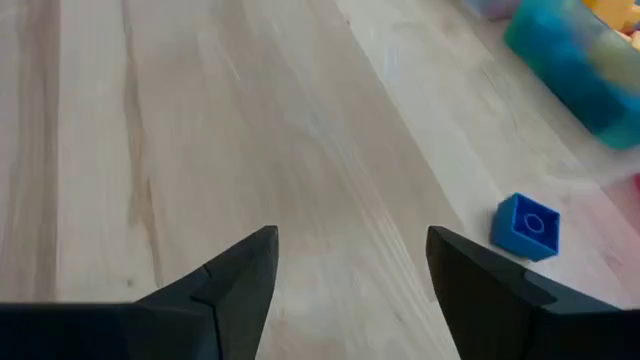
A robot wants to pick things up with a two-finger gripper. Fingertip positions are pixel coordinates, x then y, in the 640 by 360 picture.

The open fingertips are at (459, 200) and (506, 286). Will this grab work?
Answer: No

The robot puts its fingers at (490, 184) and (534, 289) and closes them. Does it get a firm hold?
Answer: Yes

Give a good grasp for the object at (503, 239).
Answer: [[474, 211], [560, 253]]

